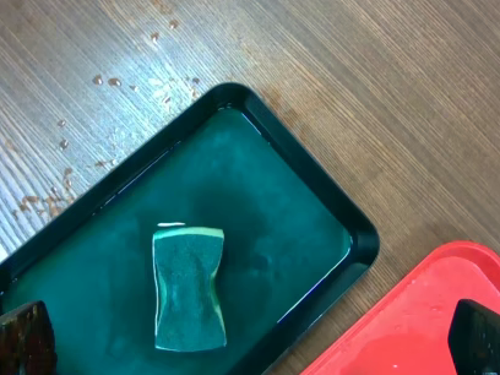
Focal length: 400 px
Question: Report the distance the sponge located at x=185, y=246 lies ahead of the fingertips along the gripper's heading. [meters]
Answer: 0.18

Question: left or right of the gripper, the sponge located at x=185, y=246?
Answer: left

